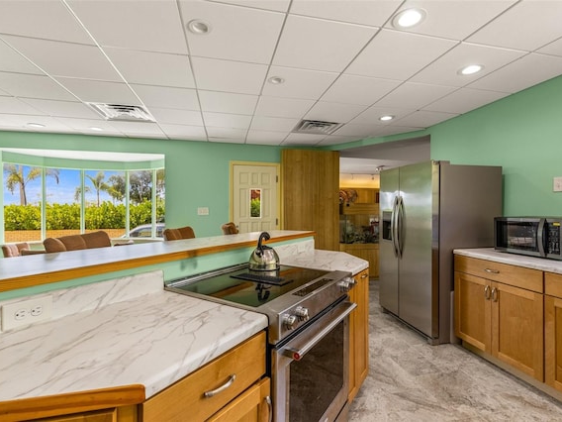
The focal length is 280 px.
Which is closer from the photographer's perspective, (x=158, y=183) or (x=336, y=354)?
(x=336, y=354)

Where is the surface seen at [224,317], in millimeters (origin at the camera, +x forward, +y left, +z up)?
(1030, 205, -385)

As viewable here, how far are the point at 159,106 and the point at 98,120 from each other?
3.84ft

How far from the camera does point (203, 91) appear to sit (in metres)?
2.76

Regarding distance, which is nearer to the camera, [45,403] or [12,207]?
[45,403]

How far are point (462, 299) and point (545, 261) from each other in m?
0.79

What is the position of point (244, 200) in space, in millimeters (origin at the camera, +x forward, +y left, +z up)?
(5202, 657, 190)

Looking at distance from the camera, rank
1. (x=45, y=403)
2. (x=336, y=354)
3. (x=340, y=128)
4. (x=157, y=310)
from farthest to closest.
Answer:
1. (x=340, y=128)
2. (x=336, y=354)
3. (x=157, y=310)
4. (x=45, y=403)

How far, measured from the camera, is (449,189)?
2.65 metres

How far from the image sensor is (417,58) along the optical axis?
6.85 ft

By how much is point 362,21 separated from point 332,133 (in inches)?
104

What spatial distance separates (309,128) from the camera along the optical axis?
4.04 m

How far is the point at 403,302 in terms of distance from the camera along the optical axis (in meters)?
3.11

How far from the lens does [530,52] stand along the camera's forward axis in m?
1.99

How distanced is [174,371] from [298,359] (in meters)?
0.52

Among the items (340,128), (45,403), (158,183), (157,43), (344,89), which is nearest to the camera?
(45,403)

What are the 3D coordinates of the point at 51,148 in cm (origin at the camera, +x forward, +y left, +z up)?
(449, 356, 98)

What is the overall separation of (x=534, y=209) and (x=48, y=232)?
8.00m

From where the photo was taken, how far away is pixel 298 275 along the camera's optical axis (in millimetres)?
1642

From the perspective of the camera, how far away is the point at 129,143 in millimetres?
4780

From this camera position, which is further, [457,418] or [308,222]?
[308,222]

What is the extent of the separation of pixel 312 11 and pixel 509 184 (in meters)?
2.59

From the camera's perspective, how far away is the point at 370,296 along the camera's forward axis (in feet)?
14.0
